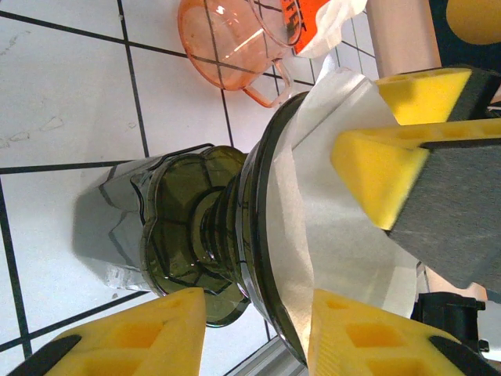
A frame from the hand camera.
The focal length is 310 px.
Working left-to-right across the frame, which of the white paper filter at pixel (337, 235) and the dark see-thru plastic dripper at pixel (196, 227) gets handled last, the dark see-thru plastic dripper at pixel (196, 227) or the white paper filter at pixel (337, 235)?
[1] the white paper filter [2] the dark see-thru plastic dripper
[1] the white paper filter
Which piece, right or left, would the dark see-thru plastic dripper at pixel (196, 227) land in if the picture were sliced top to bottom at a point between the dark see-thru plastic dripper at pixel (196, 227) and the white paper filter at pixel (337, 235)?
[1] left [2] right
[1] left
